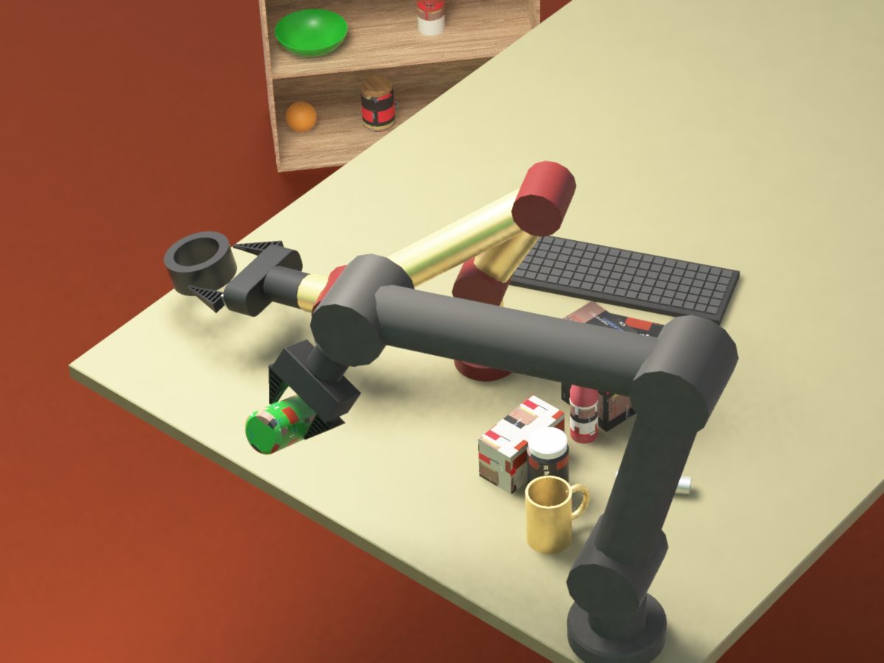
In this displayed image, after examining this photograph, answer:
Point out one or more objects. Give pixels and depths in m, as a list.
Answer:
- box (513, 443): 3.874 m

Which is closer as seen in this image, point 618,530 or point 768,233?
point 618,530

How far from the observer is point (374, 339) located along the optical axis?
351.1cm

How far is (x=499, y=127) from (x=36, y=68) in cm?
198.3

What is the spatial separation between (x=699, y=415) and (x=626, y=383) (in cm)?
10.9

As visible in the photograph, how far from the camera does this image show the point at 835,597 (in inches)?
191.33

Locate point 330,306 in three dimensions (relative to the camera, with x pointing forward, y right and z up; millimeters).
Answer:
(3505, -150, 34)

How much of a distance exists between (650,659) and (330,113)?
2.665 metres

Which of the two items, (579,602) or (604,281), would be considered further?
(604,281)

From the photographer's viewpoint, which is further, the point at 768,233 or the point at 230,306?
the point at 768,233

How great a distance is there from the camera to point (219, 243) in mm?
4176

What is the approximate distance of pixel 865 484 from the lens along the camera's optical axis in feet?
12.771

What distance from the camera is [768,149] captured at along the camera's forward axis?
4526 mm

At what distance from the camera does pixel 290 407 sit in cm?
365.4

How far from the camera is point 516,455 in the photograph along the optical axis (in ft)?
12.676

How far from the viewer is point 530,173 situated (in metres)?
3.880

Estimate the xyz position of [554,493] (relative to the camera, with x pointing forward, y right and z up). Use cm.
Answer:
(381.2, 16.4, -23.7)

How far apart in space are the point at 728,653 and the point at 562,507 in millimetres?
1119
